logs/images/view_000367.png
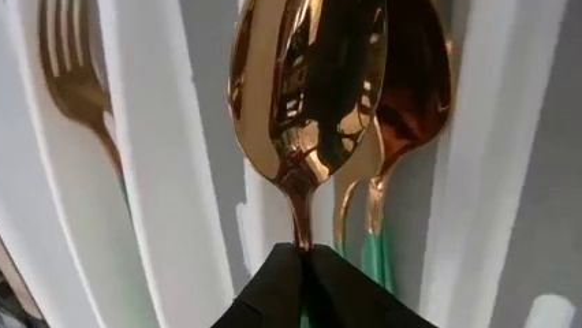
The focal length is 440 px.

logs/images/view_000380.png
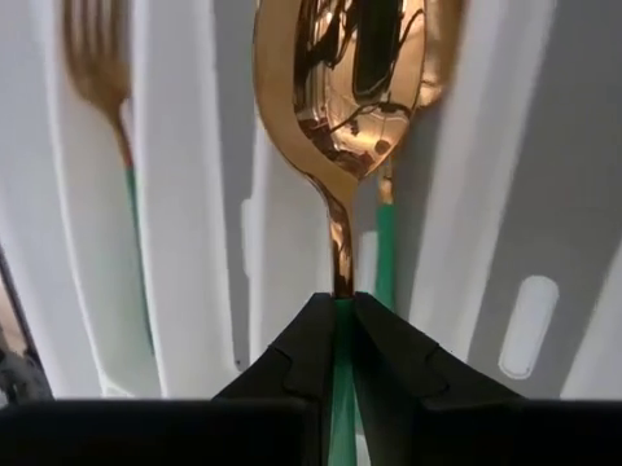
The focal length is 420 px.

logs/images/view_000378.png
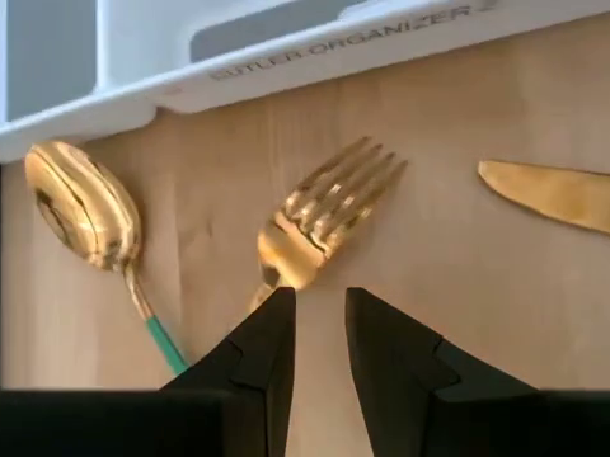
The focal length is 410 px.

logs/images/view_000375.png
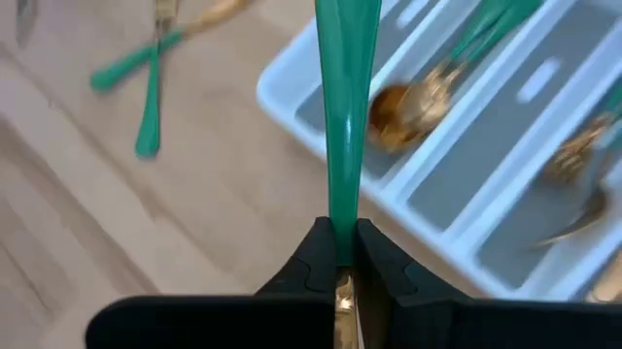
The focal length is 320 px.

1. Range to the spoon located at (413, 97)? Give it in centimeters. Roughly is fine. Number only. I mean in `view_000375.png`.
23
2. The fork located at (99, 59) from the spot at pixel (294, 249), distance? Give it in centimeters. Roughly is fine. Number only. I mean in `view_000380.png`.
12
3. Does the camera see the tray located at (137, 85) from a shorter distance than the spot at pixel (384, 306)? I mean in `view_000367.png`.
No
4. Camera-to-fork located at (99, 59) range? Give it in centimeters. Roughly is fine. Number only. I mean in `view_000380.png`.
19
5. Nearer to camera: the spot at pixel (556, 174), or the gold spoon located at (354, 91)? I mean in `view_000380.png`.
gold spoon located at (354, 91)
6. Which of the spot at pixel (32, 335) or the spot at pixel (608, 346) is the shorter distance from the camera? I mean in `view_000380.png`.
spot at pixel (608, 346)
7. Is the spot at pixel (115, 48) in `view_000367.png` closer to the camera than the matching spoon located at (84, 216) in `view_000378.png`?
Yes
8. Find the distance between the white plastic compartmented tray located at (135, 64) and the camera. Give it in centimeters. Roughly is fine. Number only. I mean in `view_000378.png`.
15
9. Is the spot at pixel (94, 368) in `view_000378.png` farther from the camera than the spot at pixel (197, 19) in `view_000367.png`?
Yes
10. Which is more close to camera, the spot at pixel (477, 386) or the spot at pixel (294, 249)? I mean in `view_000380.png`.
spot at pixel (477, 386)
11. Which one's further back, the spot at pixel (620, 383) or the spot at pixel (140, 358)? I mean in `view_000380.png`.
spot at pixel (140, 358)
